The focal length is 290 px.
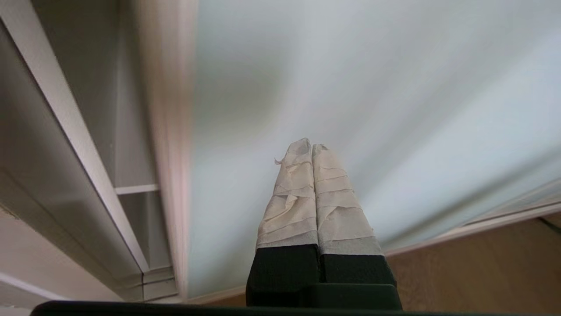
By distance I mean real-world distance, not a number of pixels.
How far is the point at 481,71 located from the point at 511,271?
143.7 centimetres

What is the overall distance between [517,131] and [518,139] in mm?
34

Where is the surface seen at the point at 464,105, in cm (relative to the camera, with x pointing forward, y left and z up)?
(30.1, -19.3, 6.0)

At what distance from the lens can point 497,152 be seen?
1.437 ft

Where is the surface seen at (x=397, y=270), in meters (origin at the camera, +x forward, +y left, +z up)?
(1.091, -0.444, -0.414)

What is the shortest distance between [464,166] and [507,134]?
7.8 cm

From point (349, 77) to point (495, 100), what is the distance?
0.198 m

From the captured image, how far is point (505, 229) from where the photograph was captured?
137.1 centimetres

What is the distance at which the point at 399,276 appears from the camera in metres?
1.079

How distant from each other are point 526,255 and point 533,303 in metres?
0.222

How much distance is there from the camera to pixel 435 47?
0.717 ft

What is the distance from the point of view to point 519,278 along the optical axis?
1261mm

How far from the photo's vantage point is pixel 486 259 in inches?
49.63

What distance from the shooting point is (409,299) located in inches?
41.23

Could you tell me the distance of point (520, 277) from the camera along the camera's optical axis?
1268mm

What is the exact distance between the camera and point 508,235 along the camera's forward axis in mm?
1382

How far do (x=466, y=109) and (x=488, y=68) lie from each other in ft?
0.195

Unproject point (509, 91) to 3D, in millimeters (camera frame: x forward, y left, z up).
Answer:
(301, -241, 75)
